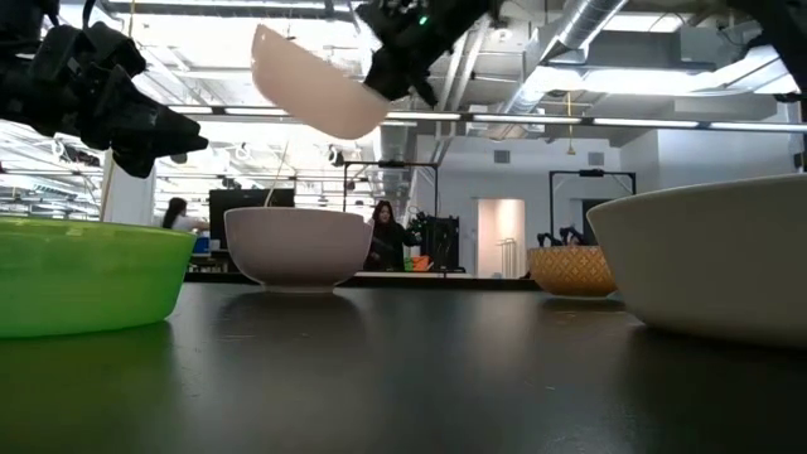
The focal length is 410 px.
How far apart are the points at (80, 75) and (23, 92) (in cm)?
7.7
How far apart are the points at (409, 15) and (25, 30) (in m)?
0.390
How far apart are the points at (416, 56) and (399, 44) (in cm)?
3.9
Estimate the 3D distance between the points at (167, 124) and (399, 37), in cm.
26.3
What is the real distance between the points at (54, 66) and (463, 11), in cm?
41.0
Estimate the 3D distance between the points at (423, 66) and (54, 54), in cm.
36.9
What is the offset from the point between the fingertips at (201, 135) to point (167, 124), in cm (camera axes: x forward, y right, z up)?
-2.9, -1.8, 0.4
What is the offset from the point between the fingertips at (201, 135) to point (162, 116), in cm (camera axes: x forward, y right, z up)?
-3.0, -2.2, 1.1
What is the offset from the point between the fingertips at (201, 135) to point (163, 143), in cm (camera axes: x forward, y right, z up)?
0.5, -4.1, -0.7
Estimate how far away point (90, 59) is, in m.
0.382
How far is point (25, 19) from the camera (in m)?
0.372
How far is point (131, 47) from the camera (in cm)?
41.2
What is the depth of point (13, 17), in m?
0.365
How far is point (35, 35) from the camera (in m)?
0.381
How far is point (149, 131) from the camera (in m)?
0.379
